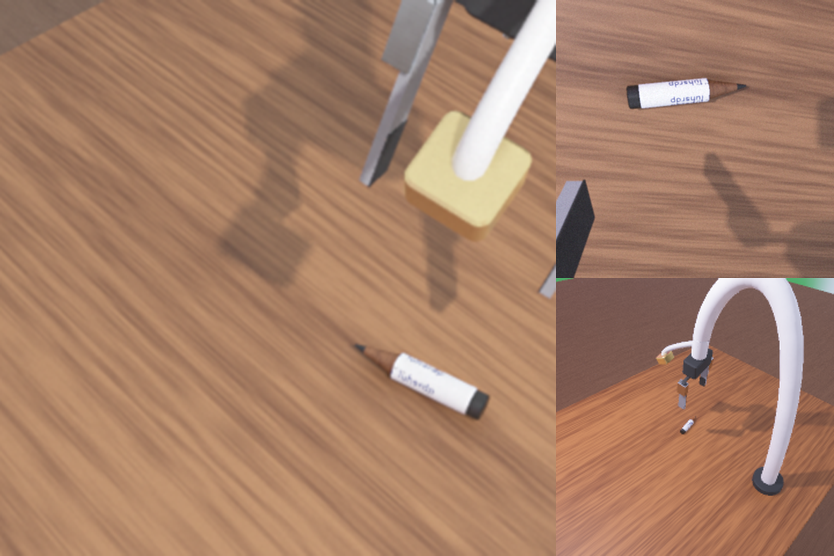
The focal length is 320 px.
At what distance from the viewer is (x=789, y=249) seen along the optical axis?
350 millimetres

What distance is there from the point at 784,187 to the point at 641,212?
142 millimetres

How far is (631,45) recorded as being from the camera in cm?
24.4

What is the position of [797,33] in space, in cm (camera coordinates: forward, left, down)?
(25.9, -8.4, -8.7)

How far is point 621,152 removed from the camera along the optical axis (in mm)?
276

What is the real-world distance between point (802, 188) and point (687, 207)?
11.9cm

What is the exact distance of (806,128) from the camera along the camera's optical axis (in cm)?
29.5

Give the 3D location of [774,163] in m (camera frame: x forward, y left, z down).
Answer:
(0.304, -0.076, 0.024)

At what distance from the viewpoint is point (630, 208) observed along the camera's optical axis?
299mm

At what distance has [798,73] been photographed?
0.273 m

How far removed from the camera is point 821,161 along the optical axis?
1.020 ft

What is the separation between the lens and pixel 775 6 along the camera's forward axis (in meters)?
0.249

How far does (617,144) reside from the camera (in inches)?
10.75

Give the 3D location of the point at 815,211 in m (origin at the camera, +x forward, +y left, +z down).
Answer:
(0.334, -0.129, 0.077)
